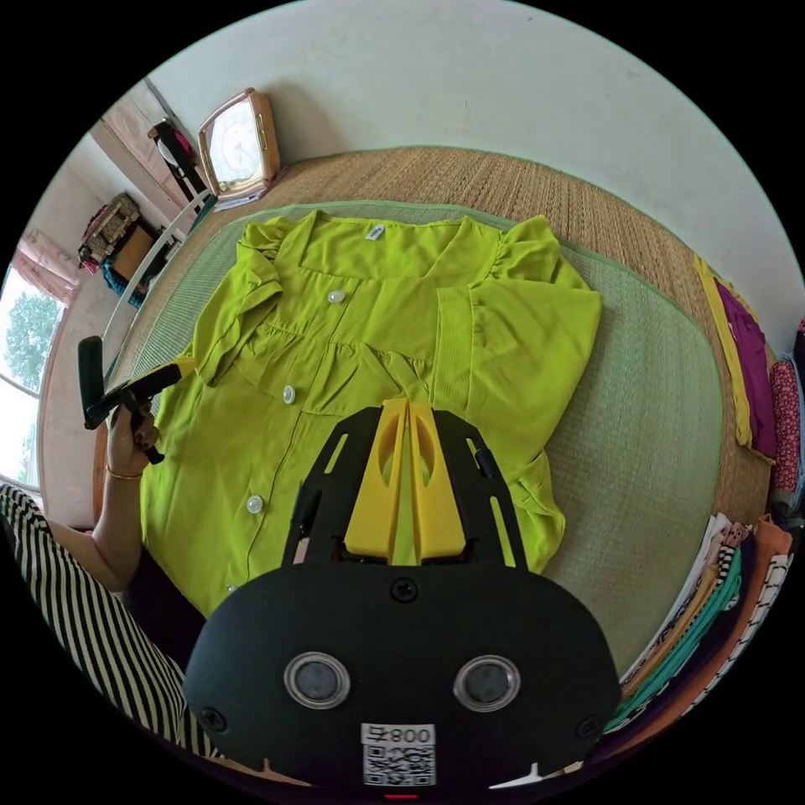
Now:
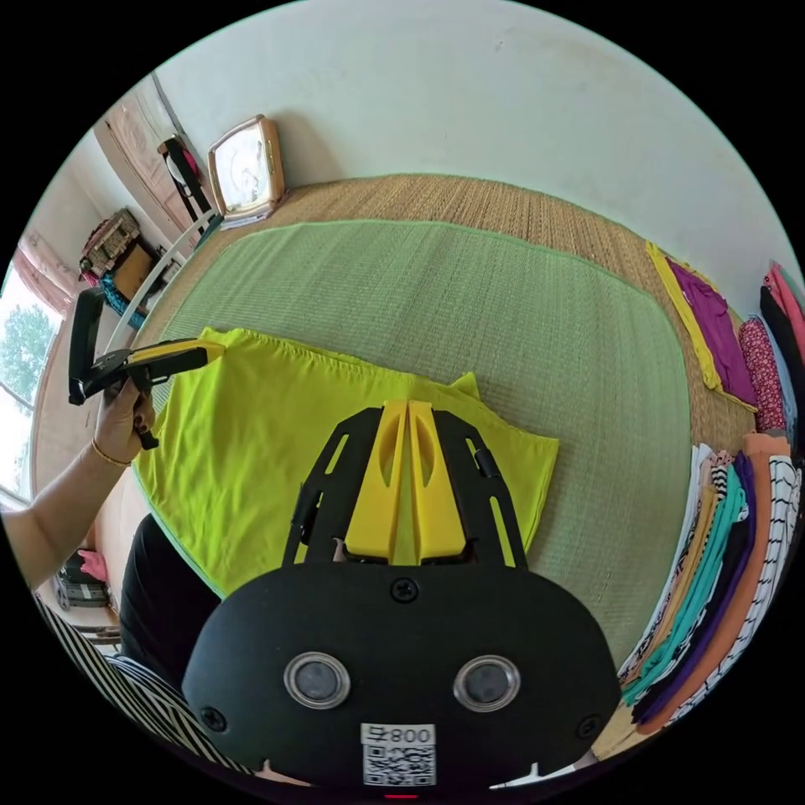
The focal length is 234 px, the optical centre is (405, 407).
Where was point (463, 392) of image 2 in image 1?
hidden
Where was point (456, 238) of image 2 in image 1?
[478, 228]
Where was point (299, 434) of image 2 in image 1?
[275, 484]
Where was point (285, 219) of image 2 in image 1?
[278, 199]
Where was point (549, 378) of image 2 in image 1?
[581, 441]
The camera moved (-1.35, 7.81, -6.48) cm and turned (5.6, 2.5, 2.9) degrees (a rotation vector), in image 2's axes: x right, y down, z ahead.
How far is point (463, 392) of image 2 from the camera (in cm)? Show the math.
In image 1: hidden, so can't triangulate
Depth ≈ 25.0 cm
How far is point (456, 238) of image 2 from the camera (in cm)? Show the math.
In image 1: (478, 228)
Lens distortion: too large to triangulate
Depth ≈ 35.4 cm
